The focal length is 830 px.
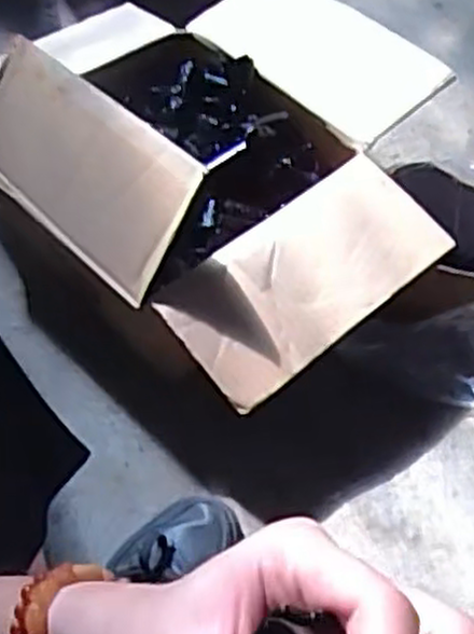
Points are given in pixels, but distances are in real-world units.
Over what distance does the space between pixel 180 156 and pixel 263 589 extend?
54.5 centimetres

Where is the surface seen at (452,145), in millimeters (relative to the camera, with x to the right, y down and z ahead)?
(269, -215, 1005)

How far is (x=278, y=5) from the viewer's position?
99.3 centimetres

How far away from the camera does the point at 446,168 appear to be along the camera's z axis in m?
0.838

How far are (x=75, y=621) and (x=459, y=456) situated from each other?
531mm

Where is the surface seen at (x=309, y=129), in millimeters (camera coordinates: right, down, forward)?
(77, -199, 866)

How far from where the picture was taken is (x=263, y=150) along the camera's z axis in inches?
33.91

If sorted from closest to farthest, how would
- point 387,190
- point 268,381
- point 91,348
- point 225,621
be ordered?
point 225,621, point 268,381, point 387,190, point 91,348

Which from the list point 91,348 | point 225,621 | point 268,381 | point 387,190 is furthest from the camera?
point 91,348

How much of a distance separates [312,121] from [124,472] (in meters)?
0.406

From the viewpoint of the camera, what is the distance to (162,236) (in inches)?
28.38

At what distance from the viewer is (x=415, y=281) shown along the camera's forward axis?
29.72 inches

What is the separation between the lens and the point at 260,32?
101.1 cm

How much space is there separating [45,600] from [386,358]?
0.539 metres

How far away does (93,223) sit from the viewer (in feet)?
2.624

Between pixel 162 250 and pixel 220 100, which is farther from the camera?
pixel 220 100

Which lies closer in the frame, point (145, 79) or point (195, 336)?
point (195, 336)

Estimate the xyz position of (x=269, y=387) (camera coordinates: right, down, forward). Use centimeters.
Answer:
(2.9, 6.0, 71.2)

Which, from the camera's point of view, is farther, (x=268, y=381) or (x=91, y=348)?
(x=91, y=348)

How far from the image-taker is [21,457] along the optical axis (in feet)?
1.746

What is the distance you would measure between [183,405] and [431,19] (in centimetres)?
67.5

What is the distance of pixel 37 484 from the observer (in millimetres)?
543

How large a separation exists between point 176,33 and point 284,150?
246mm
